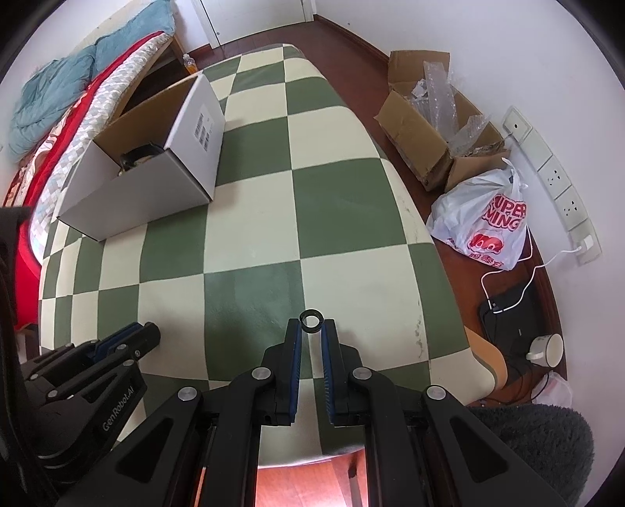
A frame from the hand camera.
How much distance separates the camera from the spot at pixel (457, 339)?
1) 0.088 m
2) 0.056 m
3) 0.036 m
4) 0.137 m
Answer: 4) 0.137 m
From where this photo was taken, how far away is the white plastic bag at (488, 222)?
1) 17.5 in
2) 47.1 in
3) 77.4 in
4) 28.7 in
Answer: 1) 17.5 in
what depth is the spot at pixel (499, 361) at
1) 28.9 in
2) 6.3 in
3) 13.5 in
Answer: 2) 6.3 in
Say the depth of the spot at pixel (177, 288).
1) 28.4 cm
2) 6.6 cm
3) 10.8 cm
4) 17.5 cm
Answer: 4) 17.5 cm
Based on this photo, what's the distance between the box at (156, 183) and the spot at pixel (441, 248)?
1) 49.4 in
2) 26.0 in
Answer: 2) 26.0 in
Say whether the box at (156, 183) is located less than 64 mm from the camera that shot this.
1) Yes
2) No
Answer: 2) No
